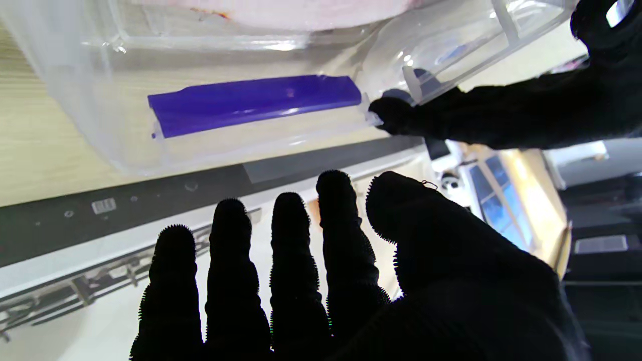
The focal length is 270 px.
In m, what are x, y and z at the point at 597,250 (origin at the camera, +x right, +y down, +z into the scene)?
(2.855, 0.681, 2.690)

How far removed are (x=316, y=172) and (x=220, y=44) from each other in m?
0.52

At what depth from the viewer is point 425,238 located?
71 mm

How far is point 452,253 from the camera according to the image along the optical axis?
0.07 meters

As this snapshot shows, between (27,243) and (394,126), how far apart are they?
432 millimetres

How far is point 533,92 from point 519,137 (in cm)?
3.1

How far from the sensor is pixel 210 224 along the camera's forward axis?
0.47 meters

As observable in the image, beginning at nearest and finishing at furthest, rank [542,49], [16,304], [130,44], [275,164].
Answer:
[130,44], [16,304], [542,49], [275,164]

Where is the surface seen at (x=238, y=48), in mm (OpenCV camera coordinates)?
(-47, -86, 177)

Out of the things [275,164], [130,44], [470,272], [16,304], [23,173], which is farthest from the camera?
[275,164]

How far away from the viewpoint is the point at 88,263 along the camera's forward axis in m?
0.35

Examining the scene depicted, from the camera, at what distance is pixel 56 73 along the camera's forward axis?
0.14m

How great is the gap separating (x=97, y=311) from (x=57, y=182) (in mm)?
168

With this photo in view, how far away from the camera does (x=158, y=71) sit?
6.75 inches

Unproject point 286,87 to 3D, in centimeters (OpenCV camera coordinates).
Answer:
(-1.9, -7.0, 20.4)

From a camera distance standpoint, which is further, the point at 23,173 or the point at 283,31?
the point at 23,173

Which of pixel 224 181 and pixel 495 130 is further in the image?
pixel 224 181

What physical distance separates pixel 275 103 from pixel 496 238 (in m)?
0.16

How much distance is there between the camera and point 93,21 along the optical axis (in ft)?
0.40

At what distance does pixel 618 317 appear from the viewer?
251.1cm

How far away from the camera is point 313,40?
0.20 m

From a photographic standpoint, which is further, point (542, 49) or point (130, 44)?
point (542, 49)

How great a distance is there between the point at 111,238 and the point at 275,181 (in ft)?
1.00
